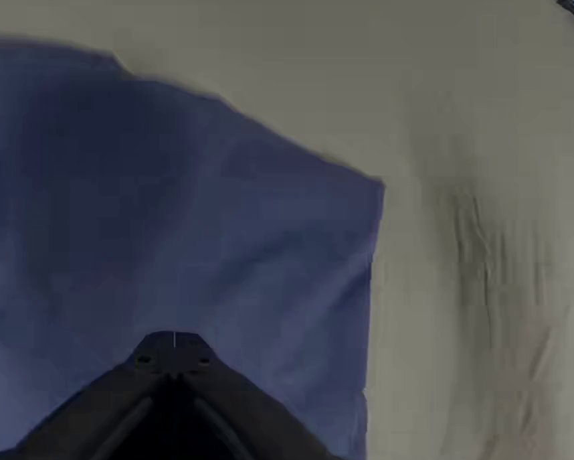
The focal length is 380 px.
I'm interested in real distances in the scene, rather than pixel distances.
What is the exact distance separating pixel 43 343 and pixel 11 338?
22mm

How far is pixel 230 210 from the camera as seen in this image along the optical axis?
256 mm

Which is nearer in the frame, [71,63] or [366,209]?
[71,63]

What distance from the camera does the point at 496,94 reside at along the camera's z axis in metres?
0.440

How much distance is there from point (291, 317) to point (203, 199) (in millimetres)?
101

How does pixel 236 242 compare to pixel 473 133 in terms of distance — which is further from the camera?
pixel 473 133

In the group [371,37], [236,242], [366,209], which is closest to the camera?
[236,242]

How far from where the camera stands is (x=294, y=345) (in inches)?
10.28

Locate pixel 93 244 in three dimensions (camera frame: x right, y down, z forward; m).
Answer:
(-0.120, 0.011, 0.217)

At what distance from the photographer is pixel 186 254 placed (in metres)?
0.240

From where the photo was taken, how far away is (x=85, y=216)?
0.218 m

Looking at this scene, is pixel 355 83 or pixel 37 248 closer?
pixel 37 248

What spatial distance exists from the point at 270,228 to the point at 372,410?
164 millimetres

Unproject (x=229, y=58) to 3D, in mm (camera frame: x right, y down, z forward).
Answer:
(-42, -139, 285)

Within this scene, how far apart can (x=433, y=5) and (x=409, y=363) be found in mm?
441

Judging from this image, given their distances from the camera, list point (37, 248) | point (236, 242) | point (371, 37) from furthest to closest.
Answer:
point (371, 37)
point (236, 242)
point (37, 248)

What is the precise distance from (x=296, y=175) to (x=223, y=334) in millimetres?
124

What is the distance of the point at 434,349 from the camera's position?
313mm

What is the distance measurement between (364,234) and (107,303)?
0.632ft

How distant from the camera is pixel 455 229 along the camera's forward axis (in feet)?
1.120

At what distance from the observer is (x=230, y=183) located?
0.848ft

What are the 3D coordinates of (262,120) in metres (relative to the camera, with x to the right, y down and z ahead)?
(-0.017, -0.083, 0.282)

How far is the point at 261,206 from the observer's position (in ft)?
0.873
